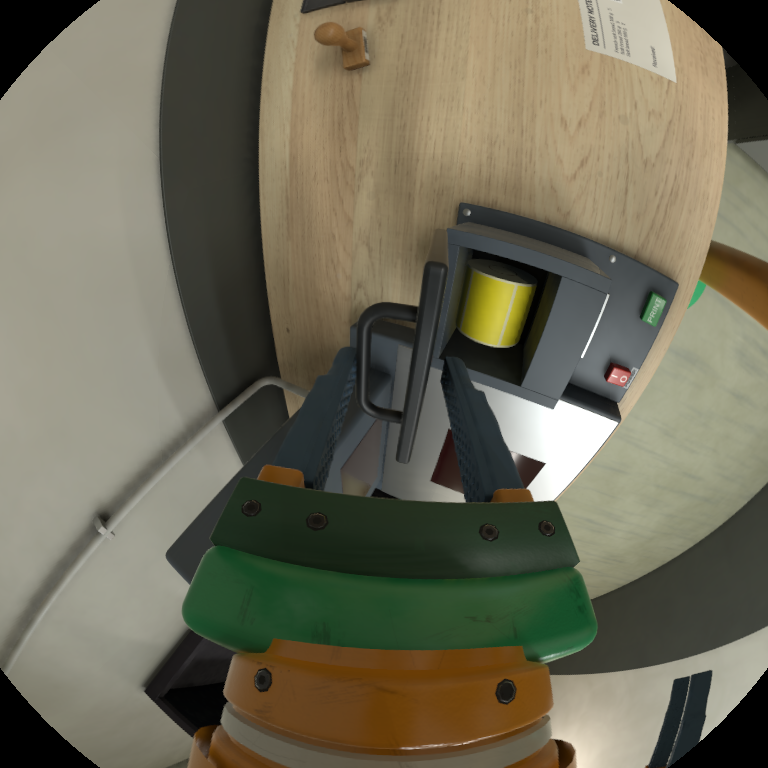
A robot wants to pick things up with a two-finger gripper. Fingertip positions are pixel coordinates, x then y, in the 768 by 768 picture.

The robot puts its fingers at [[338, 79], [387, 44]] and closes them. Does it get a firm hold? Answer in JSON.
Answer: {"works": false, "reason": "misses"}

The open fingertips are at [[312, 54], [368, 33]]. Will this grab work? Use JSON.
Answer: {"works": true}

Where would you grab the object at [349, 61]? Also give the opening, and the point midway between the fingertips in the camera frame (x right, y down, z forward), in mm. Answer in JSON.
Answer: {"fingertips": [[335, 61], [340, 19]], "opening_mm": 64, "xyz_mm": [-49, -365, 140]}

